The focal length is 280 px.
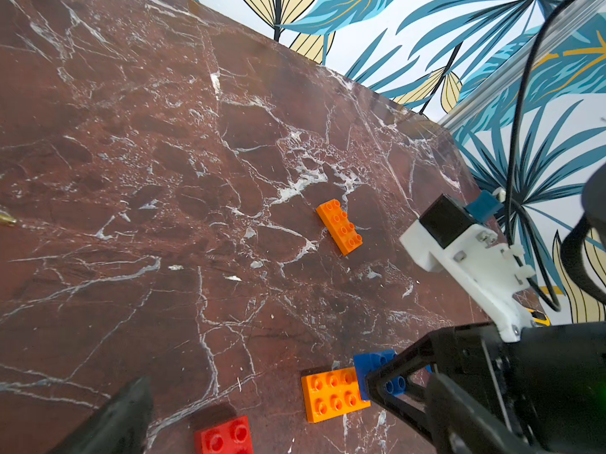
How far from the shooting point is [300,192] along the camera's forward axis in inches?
13.85

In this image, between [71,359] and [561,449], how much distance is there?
0.874 ft

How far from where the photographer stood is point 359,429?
25.3cm

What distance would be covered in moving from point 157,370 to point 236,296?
7.8 centimetres

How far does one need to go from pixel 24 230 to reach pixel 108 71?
0.579 feet

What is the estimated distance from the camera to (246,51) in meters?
0.430

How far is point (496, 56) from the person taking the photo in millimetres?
675

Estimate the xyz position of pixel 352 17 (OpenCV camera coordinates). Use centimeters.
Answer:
(8.7, -35.5, 52.0)

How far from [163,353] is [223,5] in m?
0.487

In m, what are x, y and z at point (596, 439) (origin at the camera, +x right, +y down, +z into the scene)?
(0.126, 0.086, 0.130)

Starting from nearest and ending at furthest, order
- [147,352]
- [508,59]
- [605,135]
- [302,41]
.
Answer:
[147,352] < [302,41] < [605,135] < [508,59]

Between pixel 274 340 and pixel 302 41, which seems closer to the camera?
pixel 274 340

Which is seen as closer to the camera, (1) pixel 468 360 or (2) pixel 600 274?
(1) pixel 468 360

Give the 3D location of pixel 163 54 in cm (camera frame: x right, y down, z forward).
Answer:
(-16.7, -19.3, 32.9)

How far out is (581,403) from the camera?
132 mm

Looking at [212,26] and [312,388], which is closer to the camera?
[312,388]

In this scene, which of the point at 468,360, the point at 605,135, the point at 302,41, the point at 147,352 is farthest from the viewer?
the point at 605,135

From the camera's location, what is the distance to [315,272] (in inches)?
12.04

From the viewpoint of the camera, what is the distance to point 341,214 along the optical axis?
0.352m

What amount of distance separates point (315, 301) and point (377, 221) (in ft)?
0.568

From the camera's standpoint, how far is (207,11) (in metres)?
0.422

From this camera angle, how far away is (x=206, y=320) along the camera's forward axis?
0.222 metres

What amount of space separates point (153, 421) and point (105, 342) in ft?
0.188
